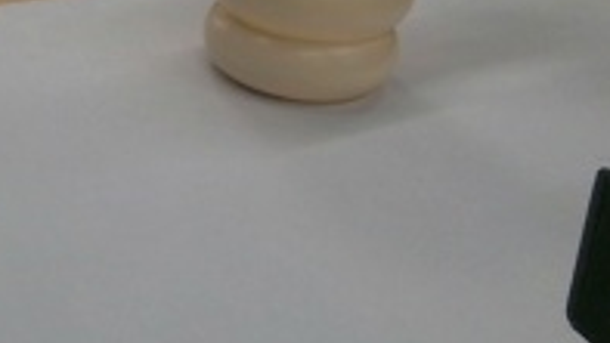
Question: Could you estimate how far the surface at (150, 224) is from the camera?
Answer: 9.7 in.

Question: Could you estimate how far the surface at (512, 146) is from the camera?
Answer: 13.6 in.

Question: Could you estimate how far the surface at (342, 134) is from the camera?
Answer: 12.9 in.

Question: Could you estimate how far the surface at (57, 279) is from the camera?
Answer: 8.3 in.

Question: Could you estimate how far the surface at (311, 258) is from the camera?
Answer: 9.7 in.

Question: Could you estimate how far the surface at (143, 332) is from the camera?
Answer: 7.9 in.

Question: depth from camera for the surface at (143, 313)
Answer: 8.2 in.

